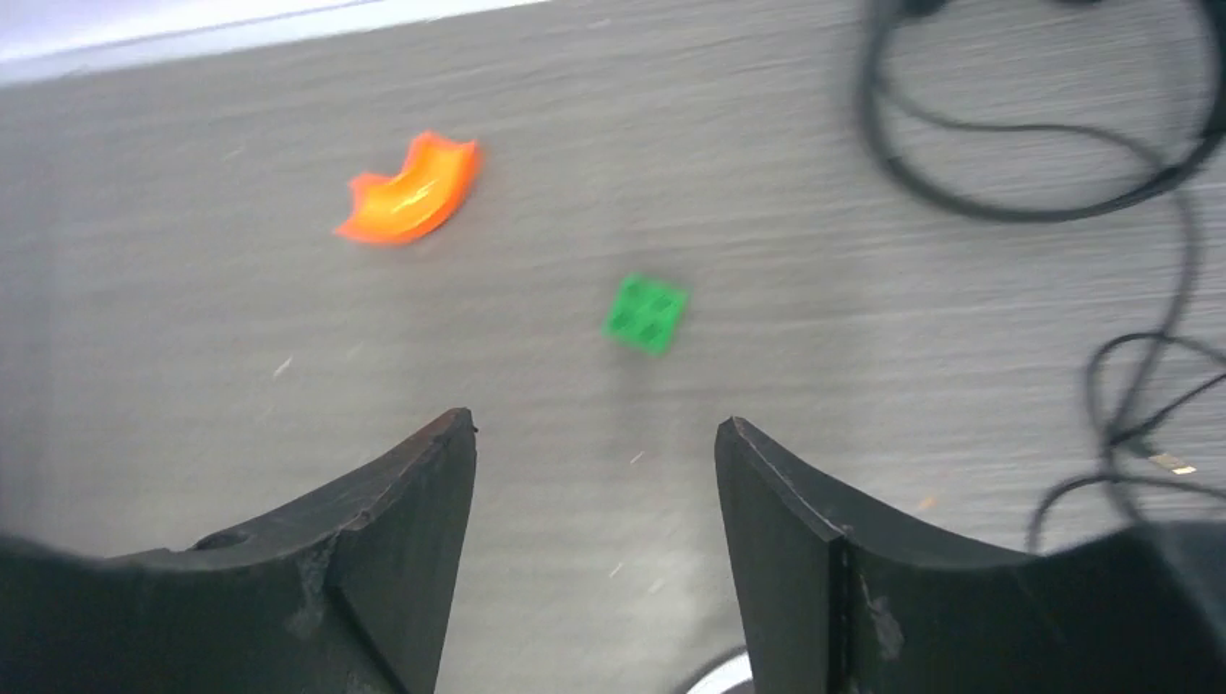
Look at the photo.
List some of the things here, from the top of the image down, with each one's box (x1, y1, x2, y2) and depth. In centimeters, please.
1. black cable: [856, 7, 1226, 552]; 28.2 cm
2. orange curved plastic piece: [337, 132, 480, 244]; 34.8 cm
3. green toy block: [604, 273, 688, 354]; 31.6 cm

